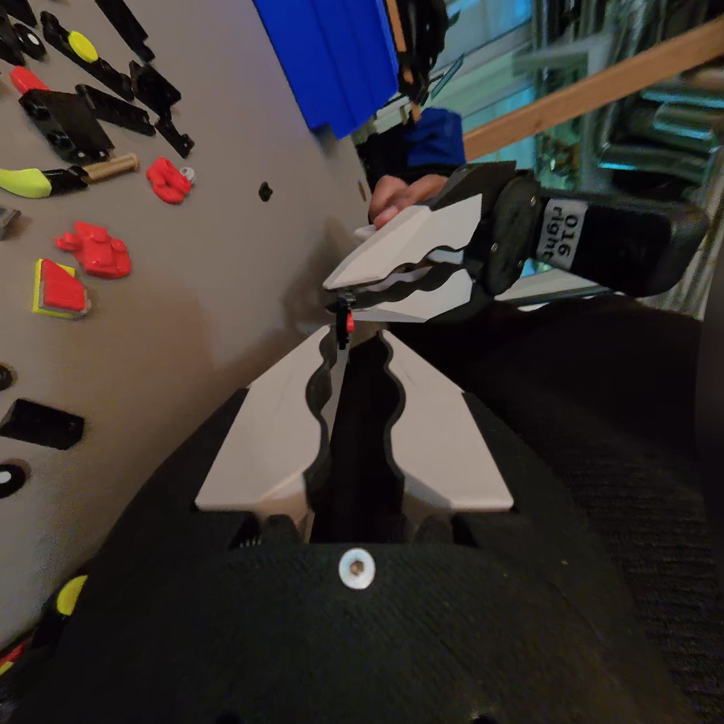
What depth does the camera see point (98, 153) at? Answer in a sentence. It's roughly 10.7 cm from the lens.
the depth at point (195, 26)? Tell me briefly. 18.7 cm from the camera.
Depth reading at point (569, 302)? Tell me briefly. Roughly 33.1 cm from the viewpoint.
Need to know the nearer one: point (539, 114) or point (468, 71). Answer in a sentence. I'd say point (539, 114).
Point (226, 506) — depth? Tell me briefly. Roughly 6.3 cm from the viewpoint.
